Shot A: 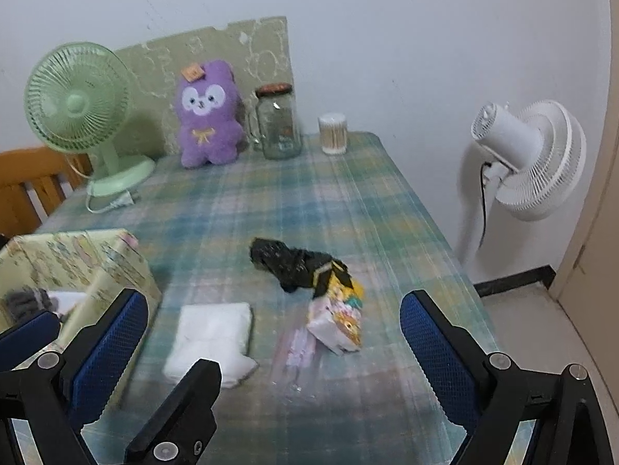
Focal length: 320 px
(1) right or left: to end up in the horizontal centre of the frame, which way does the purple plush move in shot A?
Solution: right
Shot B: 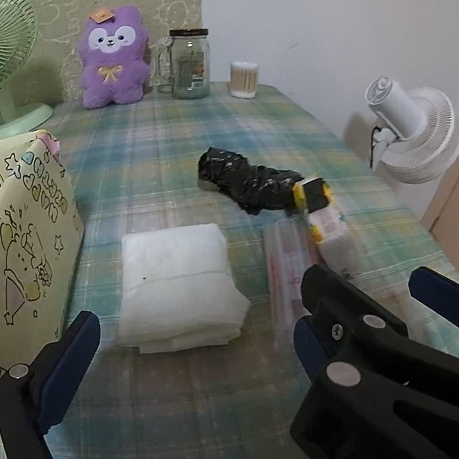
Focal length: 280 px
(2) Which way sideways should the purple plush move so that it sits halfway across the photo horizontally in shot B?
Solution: right
